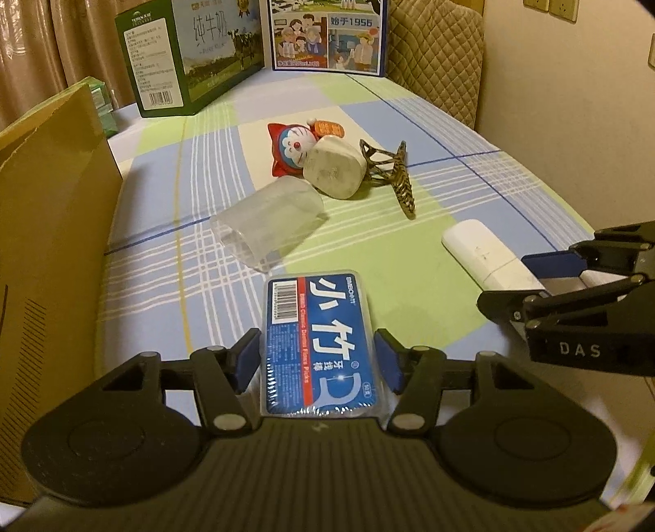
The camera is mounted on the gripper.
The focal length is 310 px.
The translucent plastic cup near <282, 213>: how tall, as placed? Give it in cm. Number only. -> 3.0
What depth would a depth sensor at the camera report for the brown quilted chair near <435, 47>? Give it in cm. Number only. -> 57.6
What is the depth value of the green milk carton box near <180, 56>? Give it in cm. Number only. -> 32.5
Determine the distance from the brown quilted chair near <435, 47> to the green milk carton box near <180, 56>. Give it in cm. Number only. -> 58.8
